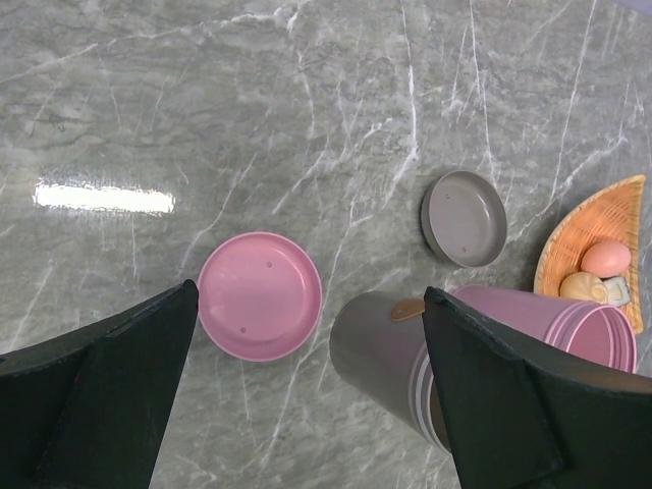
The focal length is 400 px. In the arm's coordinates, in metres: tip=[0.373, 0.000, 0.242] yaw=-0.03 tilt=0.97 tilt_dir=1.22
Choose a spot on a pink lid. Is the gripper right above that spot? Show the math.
Pink lid: at (259, 280)
Where the gripper would land: (215, 269)
Error right in the image ≈ 0.039 m
Error up in the image ≈ -0.010 m
Image right, in the arm's axes = (cos(yaw), sin(yaw)) = (cos(-0.03), sin(-0.03)) = (1.000, -0.030)
Image up, in the arm's axes = (-sin(yaw), cos(yaw)) = (0.030, 1.000)
Move = error right * image right + error up * image up = 0.039 * (1.000, -0.030) + (-0.010) * (0.030, 1.000) = (0.039, -0.011) m
New position = tip + move = (0.373, 0.000) + (0.039, -0.011) = (0.412, -0.011) m
Distance to move = sqrt(0.039^2 + (-0.011)^2) = 0.041 m
Lined up (within 0.02 m)? 0.041 >= 0.02, so no
